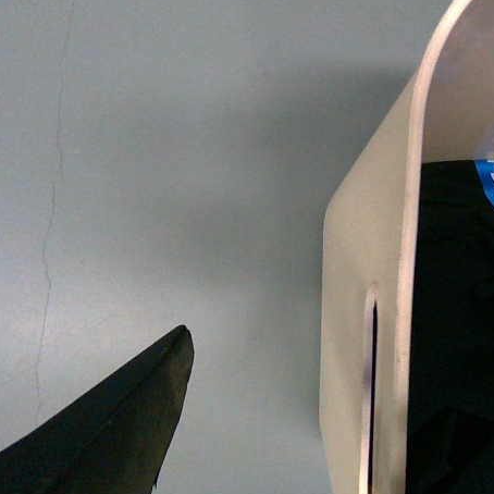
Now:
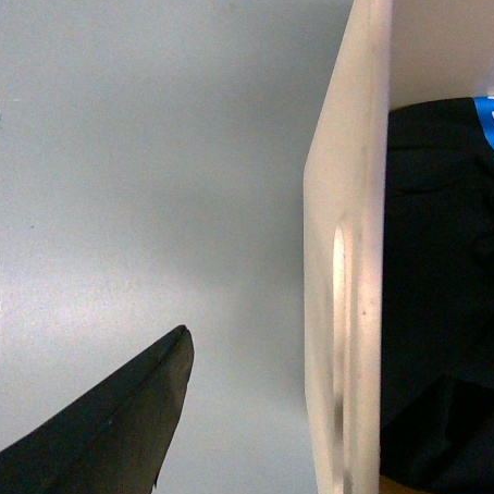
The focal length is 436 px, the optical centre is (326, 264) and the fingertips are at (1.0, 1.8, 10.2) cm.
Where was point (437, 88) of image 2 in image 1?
[443, 151]
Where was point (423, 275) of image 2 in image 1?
[428, 315]
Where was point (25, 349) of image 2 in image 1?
[68, 370]
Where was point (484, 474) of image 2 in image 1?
out of view
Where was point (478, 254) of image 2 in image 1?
[478, 297]
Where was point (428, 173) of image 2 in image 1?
[434, 225]
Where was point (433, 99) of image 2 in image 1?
[439, 160]
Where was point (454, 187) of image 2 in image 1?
[457, 238]
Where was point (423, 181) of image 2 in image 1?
[431, 232]
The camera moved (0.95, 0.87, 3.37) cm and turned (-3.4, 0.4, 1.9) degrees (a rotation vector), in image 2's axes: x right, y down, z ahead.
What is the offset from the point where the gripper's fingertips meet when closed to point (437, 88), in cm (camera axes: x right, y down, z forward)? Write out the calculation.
In image 1: (443, 151)
Lens distortion: small
Corrected for the turn = (443, 151) rotated by (3.4, -0.4, -1.9) degrees = (437, 119)
Shift in y = 119 − 88 = 31 px
Pixels from centre = 119 − 264 = -145 px
Depth = (focal length × move down − pixels from centre × move ahead) / shift = (436 × 0.87 − (-145) × 3.37) / 31 = (379.32 − (-488.65)) / 31 = 867.97 / 31 = 28.0 cm
Right of the camera = (x − centre x) × depth / focal length = (437 − 326) × 28.0 / 436 = 7.1 cm
Down from the camera = (y − centre y) × depth / focal length = (88 − 264) × 28.0 / 436 = -11.3 cm
From the fingertips = (right, down, depth) − fingertips = (7.1, -11.3, 28.0) − (1.0, 1.8, 10.2) = (6.1, -13.1, 17.8) cm
Between the fingers? no
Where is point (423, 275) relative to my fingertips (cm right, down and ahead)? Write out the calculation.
In image 1: (428, 315)
Lens distortion: small, but there's too little parallax to triangulate reliably
Estimated depth ≈ 28.3 cm
Right of the camera = (x − centre x) × depth / focal length = (423 − 326) × 28.3 / 436 = 6.3 cm
Down from the camera = (y − centre y) × depth / focal length = (275 − 264) × 28.3 / 436 = 0.7 cm
From the fingertips = (right, down, depth) − fingertips = (6.3, 0.7, 28.3) − (1.0, 1.8, 10.2) = (5.3, -1.1, 18.1) cm
Between the fingers? no
